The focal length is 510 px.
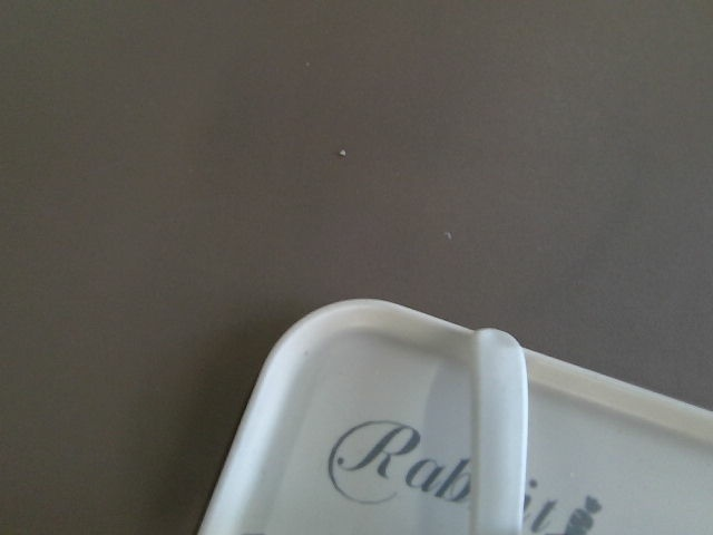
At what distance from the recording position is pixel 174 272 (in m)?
0.190

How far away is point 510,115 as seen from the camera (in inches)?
8.21

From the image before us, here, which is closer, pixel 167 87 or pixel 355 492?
pixel 355 492

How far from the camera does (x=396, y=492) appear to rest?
16.7 centimetres

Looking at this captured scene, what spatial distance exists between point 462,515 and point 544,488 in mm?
28

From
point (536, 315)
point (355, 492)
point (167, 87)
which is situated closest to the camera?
point (355, 492)

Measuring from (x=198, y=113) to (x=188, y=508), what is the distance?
0.481 ft

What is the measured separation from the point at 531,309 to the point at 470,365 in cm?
3.3

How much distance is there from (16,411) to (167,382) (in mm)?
52

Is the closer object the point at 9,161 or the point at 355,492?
the point at 355,492

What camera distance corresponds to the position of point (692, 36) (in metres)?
0.220

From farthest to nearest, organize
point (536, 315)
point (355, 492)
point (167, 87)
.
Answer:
1. point (167, 87)
2. point (536, 315)
3. point (355, 492)

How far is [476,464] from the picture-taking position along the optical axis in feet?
0.556

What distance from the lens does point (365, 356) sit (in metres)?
0.178

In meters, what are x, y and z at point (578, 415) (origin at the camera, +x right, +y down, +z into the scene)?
(0.075, 0.050, 0.174)

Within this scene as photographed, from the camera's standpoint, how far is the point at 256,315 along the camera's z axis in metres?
0.186

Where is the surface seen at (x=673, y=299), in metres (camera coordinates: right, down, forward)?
(0.116, 0.012, 0.189)

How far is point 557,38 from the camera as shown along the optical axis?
21.9cm

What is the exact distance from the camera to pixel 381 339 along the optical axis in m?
0.179

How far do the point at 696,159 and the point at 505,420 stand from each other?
0.429ft

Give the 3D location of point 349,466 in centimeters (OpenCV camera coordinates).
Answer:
(-0.3, 6.6, 16.9)

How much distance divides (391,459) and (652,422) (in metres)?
0.088

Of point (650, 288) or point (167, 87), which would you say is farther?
point (167, 87)
